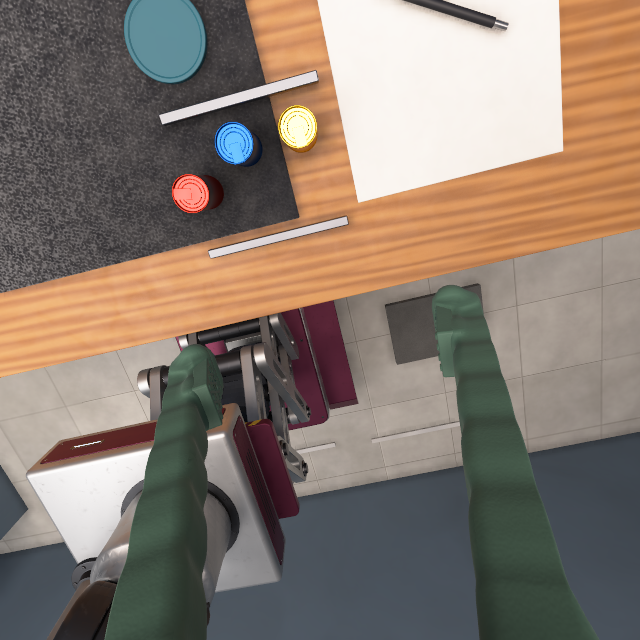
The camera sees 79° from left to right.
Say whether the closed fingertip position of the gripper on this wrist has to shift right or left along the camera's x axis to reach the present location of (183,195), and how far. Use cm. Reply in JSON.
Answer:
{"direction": "left", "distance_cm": 17.6}

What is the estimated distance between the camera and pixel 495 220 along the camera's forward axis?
1.920 ft

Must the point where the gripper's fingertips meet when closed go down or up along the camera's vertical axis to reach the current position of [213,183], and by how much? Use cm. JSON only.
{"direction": "up", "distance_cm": 19.5}

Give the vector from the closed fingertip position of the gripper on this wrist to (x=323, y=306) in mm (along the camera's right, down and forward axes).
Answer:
(9, -51, 1024)

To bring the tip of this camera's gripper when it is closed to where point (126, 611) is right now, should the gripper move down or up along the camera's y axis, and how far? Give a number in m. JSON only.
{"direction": "down", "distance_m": 0.040}

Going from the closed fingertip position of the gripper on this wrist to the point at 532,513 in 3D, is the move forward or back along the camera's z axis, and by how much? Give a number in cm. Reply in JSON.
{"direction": "back", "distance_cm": 11.1}

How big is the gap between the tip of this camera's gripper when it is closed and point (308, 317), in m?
1.04

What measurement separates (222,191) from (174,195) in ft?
0.28

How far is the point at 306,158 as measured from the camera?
0.56m

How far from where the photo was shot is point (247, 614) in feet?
4.18

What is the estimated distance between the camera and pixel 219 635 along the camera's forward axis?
1.23 meters

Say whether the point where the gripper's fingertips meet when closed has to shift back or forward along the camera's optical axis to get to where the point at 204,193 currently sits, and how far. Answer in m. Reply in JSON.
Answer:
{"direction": "forward", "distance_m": 0.320}

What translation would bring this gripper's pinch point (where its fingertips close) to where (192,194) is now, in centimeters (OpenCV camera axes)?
(-16.5, -17.0, 32.0)

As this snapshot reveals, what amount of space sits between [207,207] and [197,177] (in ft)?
0.14

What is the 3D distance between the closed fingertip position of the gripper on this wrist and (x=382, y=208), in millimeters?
453

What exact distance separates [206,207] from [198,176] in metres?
0.04

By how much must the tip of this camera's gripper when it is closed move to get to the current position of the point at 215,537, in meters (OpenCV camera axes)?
(-0.135, 0.268, 0.316)

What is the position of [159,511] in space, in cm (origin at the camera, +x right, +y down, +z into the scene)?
(-3.5, 4.2, 8.4)

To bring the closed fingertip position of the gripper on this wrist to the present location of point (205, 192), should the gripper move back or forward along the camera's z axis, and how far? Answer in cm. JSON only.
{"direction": "forward", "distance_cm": 31.9}

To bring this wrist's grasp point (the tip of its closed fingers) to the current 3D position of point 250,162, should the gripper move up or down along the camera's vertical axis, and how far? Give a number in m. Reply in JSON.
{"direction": "up", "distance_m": 0.220}
